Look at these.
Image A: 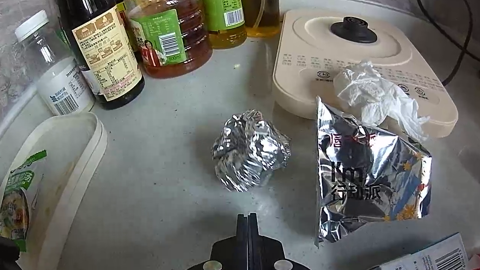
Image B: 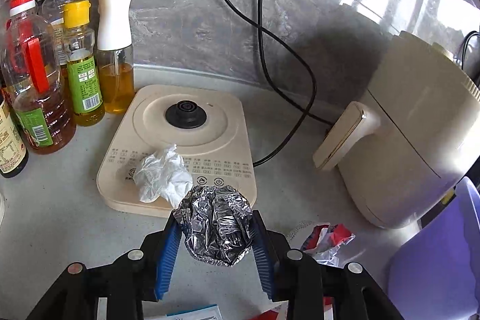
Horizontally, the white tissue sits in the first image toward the right.
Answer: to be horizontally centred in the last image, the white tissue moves right.
